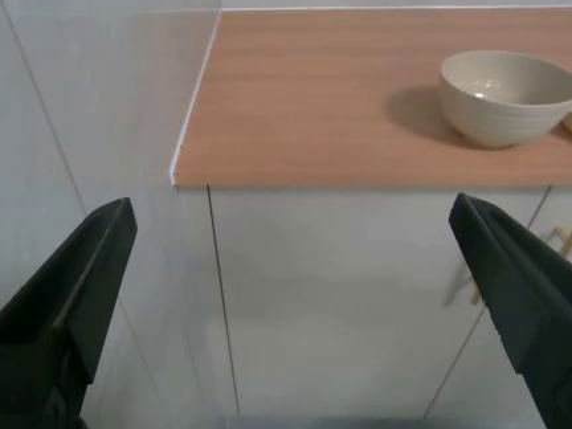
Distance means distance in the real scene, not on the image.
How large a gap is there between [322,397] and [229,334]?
1.058 ft

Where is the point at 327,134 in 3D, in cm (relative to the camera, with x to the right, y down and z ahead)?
(4.6, -9.0, 49.4)

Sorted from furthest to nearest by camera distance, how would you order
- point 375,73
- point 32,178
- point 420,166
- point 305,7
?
point 305,7 → point 375,73 → point 420,166 → point 32,178

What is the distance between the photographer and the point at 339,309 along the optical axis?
2.105ft

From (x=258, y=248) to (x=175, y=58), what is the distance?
23.5 centimetres

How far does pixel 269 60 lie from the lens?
653 mm

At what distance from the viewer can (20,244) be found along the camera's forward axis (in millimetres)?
183

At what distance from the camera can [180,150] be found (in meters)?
0.46

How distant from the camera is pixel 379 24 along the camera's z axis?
2.639 feet

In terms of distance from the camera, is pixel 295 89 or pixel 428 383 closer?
pixel 295 89

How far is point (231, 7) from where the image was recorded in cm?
84.5

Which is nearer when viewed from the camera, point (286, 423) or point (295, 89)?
point (295, 89)

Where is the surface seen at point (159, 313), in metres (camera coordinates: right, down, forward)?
(-0.120, 0.094, 0.401)

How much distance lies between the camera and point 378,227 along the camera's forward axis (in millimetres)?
516

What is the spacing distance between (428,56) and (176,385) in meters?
0.60

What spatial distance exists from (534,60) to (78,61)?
1.682 ft

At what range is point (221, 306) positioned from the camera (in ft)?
2.02

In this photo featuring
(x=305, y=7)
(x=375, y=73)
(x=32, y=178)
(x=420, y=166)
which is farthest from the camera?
(x=305, y=7)

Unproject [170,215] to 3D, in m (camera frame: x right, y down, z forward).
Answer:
(-0.118, 0.001, 0.433)

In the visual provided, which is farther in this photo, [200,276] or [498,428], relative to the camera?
[498,428]

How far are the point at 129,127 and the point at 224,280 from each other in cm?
30.2

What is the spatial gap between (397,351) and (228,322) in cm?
30.9

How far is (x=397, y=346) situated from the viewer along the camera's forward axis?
0.74m
